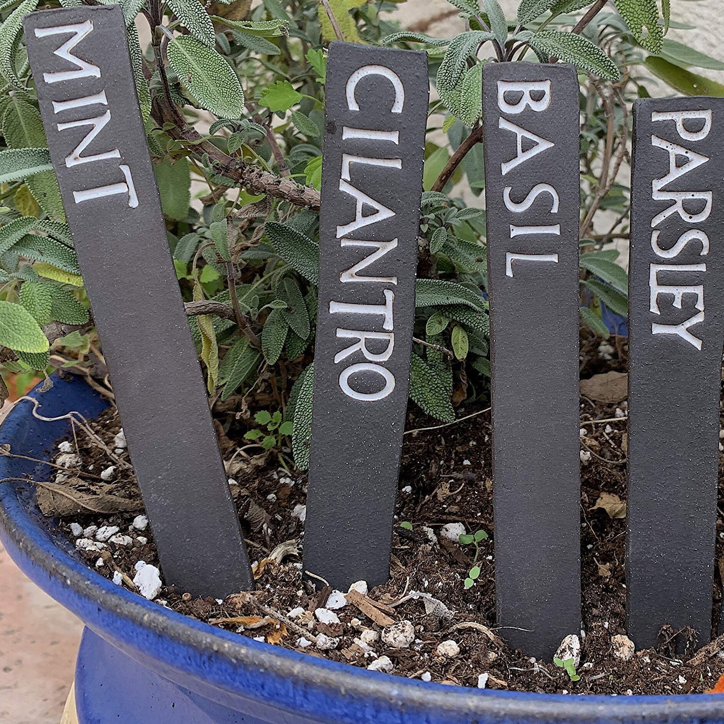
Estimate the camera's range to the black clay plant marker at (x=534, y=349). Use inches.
about 13.4 inches
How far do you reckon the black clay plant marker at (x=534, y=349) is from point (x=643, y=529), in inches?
about 2.3 inches
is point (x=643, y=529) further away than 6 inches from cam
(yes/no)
yes
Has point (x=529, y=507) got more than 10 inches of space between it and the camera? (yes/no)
yes
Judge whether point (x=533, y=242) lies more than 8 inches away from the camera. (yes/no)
yes
